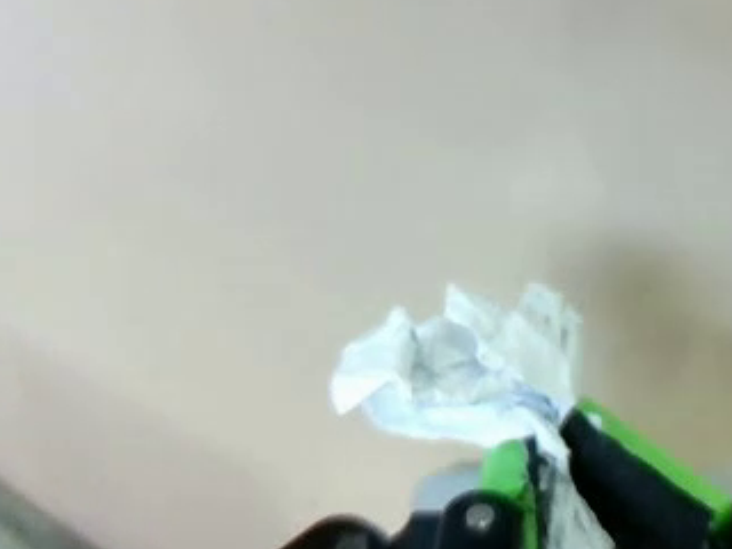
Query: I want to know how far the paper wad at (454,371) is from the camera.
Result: 140 millimetres.
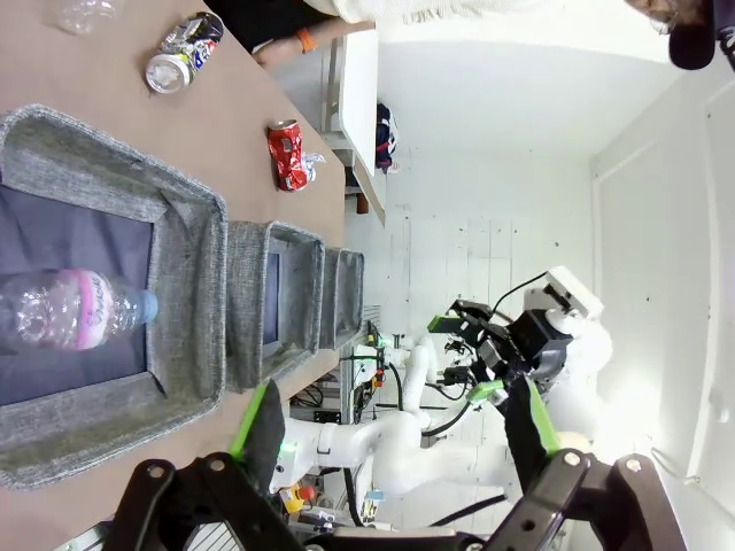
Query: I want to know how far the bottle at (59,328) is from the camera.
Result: 225 millimetres.
